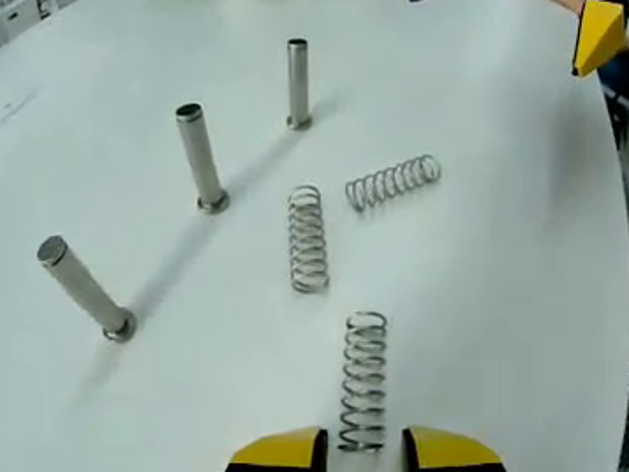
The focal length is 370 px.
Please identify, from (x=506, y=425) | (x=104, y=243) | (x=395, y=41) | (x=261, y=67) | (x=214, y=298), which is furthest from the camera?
(x=395, y=41)

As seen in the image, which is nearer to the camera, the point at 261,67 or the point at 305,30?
the point at 261,67

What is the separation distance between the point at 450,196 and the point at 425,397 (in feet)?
0.369

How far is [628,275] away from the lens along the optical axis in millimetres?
160

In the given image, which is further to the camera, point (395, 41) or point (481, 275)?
point (395, 41)

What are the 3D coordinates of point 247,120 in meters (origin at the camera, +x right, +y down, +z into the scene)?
(-0.046, -0.078, 0.244)

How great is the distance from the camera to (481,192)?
198 millimetres

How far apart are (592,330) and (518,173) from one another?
11.1 centimetres

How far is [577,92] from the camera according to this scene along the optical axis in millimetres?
303

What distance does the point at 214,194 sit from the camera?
0.605ft

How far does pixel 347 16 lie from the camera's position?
0.392 metres

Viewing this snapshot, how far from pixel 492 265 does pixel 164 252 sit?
16.1 centimetres

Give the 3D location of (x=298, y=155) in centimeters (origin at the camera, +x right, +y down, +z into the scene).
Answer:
(-1.0, -4.7, 21.8)

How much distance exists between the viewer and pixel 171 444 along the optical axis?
11.8 centimetres

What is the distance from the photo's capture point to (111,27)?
0.446 metres

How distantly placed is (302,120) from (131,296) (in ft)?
0.484

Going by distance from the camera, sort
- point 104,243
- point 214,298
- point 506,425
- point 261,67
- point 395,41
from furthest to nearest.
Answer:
point 395,41 → point 261,67 → point 104,243 → point 214,298 → point 506,425

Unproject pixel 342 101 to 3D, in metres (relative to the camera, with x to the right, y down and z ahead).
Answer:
(0.019, -0.097, 0.257)

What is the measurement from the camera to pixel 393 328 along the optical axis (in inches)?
5.83

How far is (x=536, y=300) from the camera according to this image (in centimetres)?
15.3

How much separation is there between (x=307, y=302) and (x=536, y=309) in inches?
4.21
